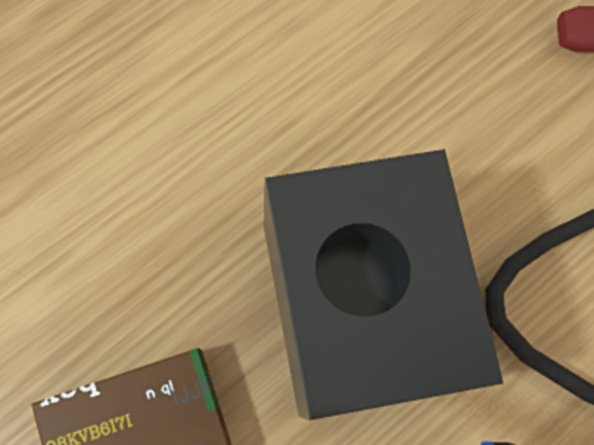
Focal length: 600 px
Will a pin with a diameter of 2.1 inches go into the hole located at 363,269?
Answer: nope
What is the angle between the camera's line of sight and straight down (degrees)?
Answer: ~18°
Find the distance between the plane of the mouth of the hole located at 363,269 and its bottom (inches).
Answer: ~0.7 inches
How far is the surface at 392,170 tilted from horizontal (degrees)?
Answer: ~0°
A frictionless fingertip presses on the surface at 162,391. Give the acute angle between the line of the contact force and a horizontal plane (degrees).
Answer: ~90°
